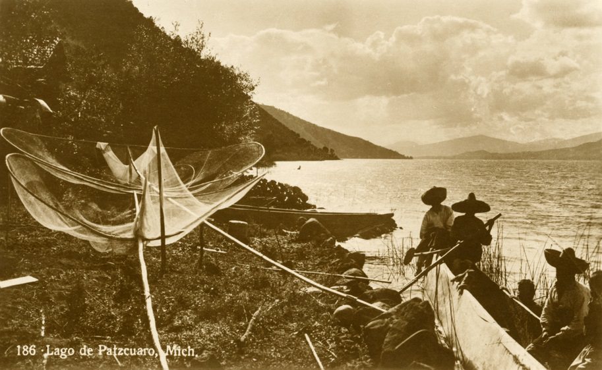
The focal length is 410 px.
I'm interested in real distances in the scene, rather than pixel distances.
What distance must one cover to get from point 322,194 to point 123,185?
4129 centimetres

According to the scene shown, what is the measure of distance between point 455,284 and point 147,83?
24351 millimetres

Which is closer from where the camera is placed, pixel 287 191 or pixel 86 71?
pixel 86 71

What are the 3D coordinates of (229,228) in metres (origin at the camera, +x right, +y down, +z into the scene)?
(-2.44, 1.48, 14.12)

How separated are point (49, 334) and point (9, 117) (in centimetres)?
607

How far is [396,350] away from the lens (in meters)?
5.66

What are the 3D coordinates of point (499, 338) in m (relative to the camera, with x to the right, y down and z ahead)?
(2.19, 1.70, 4.56)

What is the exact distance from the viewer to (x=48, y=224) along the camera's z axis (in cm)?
551

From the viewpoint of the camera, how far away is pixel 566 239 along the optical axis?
2314 centimetres

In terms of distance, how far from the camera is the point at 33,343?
526cm

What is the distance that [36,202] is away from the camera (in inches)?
215

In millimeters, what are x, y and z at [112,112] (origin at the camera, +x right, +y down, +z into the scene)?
(-10300, -3944, 22547)

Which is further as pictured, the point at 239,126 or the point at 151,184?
the point at 239,126

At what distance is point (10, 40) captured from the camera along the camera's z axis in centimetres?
1413

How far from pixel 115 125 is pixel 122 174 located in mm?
16552

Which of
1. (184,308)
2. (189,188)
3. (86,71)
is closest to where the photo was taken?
(184,308)

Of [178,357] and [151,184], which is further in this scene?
[151,184]

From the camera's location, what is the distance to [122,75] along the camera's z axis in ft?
85.1

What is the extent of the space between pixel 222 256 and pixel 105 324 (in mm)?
5183

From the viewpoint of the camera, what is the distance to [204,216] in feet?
18.4

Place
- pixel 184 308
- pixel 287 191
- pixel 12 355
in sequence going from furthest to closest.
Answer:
pixel 287 191, pixel 184 308, pixel 12 355

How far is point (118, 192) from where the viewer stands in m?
7.79

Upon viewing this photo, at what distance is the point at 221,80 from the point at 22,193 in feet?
81.4
